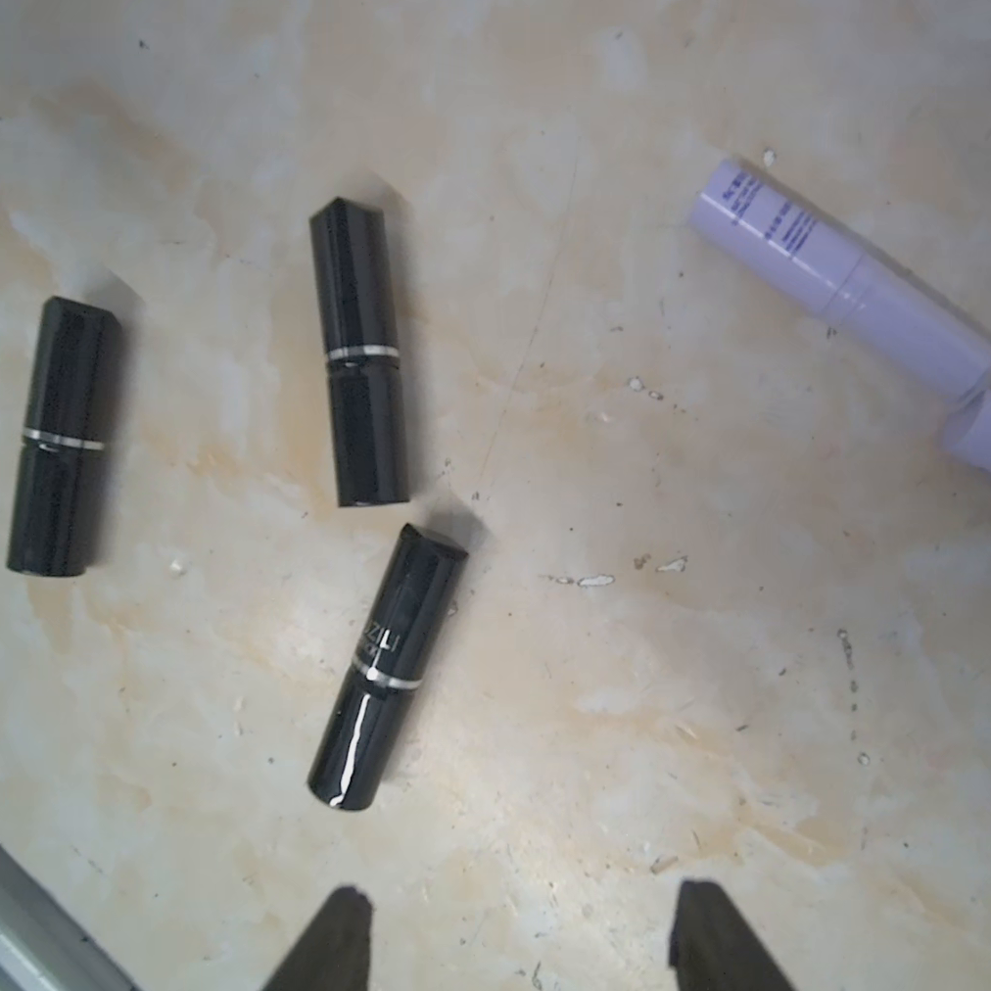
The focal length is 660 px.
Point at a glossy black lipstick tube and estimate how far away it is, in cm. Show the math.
Pixel: (422, 568)
Edges: (334, 806), (438, 537)
Size in pixels = √((438 - 334)² + (806 - 537)²) = 288 px
Physical size ≈ 7.4 cm
Depth = focal length · physical size / size in pixels = 660 · 7.4 / 288 = 17.0 cm
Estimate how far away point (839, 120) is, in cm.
17.0
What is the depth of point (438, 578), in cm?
17.6
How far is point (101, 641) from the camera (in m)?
0.209
